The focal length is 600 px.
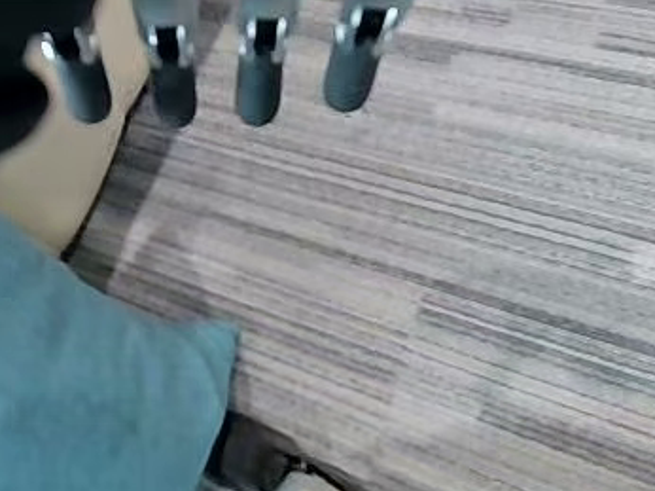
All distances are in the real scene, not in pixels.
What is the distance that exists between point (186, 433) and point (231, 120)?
367 millimetres

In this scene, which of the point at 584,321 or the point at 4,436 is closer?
the point at 4,436

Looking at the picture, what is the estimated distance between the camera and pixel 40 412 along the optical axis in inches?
14.50

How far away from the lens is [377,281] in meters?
0.63

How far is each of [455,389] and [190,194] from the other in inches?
13.59

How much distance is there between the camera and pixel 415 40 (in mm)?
699

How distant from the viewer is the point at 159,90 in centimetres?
17.2

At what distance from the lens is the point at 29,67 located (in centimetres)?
6.1

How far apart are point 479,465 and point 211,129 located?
1.461 feet

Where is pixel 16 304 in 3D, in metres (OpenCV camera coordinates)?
(-0.203, 0.039, 0.367)

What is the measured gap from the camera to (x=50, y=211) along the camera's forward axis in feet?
2.03

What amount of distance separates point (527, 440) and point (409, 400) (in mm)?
102

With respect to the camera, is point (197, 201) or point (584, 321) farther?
point (197, 201)

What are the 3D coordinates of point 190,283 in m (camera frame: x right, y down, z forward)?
(-0.152, 0.043, 0.651)

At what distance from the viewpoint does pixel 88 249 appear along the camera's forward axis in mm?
675

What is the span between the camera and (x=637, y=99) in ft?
2.15

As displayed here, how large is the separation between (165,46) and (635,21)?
2.169 ft

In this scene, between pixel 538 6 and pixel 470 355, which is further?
pixel 538 6

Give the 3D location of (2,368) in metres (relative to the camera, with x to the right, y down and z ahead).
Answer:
(-0.200, 0.077, 0.349)

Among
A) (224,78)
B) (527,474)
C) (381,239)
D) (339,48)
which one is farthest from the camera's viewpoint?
(224,78)

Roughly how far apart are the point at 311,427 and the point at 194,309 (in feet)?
0.56

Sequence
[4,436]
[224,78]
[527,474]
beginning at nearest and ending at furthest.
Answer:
[4,436] < [527,474] < [224,78]

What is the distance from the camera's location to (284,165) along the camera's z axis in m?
0.68
